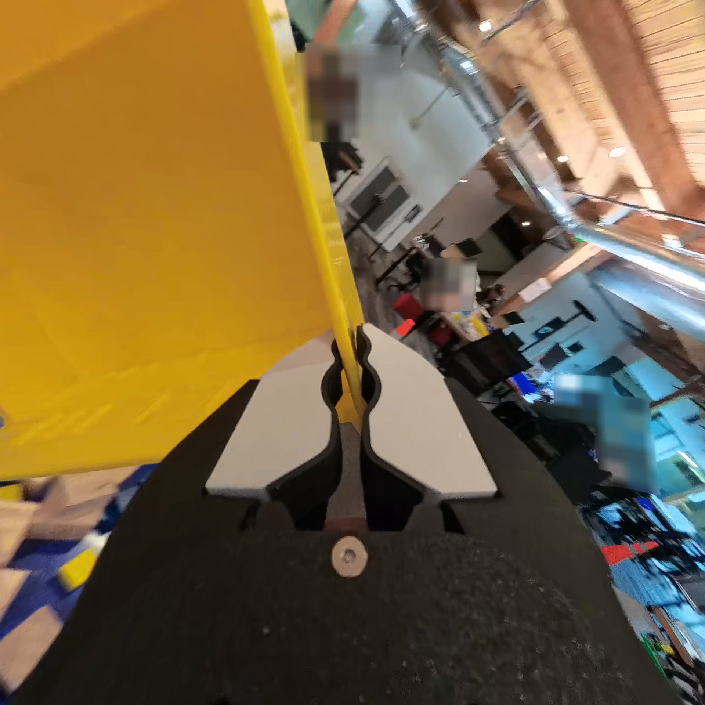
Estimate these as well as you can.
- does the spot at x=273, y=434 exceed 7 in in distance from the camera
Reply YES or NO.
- NO
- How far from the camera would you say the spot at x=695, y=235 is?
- about 3638 mm
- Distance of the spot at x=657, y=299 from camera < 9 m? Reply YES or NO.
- YES
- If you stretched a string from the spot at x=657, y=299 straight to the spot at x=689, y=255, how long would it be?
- about 609 mm
